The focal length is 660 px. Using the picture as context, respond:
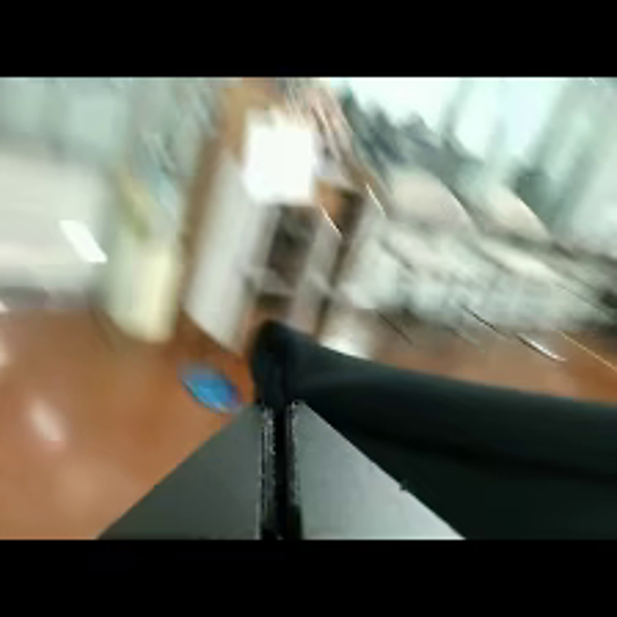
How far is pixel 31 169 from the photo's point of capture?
2.432 metres

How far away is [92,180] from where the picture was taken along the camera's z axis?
2.555m
